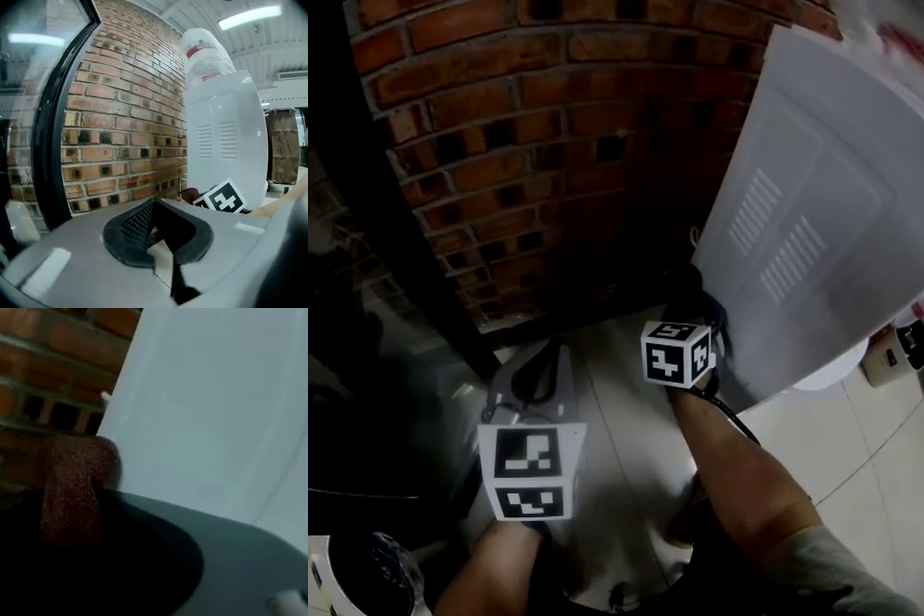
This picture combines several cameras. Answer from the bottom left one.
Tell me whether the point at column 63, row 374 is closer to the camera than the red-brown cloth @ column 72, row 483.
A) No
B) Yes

A

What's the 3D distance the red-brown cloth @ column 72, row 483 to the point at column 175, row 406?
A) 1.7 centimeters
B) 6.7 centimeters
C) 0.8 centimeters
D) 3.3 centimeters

B

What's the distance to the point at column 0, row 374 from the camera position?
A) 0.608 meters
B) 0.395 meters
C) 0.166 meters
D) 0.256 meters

C

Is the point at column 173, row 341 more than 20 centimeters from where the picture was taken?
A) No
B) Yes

A

